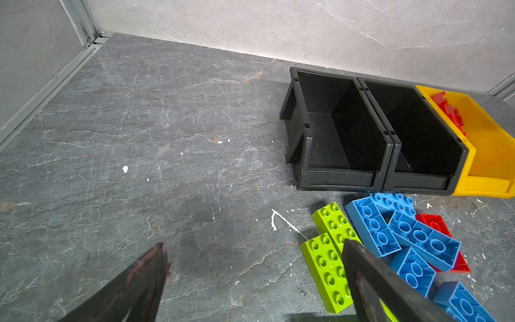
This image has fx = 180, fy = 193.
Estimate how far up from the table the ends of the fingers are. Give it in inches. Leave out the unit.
4.9

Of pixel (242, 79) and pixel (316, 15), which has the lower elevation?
pixel (242, 79)

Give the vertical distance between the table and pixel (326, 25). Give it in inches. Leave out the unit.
3.0

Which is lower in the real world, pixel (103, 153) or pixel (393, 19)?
pixel (103, 153)

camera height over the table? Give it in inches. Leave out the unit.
9.0

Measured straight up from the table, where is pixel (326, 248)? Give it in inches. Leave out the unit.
0.8

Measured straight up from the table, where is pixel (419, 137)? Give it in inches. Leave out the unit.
1.7

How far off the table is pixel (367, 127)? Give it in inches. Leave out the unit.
2.5

